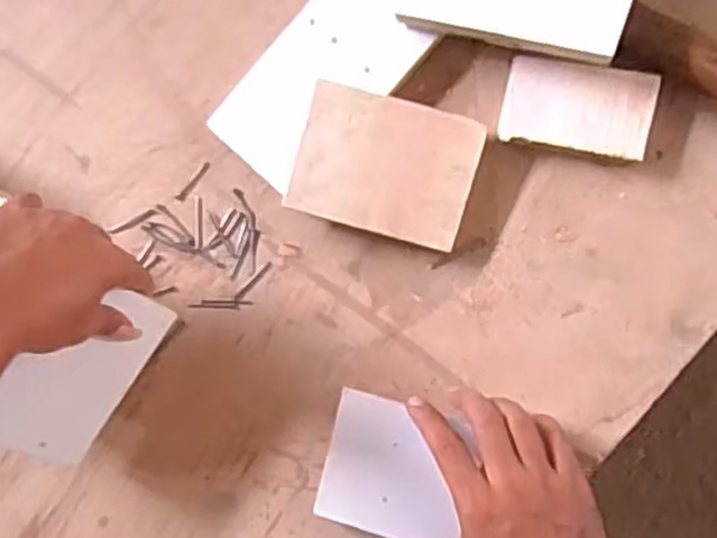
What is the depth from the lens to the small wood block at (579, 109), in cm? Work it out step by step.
Opposite edges: (503, 96), (653, 120)
Physical span across the view ≈ 10.7 cm
Apparent span = sqrt((653 - 503)^2 + (120 - 96)^2) = 152 px
Focal length ≈ 770 px
Distance = focal length * physical span / apparent span = 770 * 10.7 / 152 = 54.2 cm
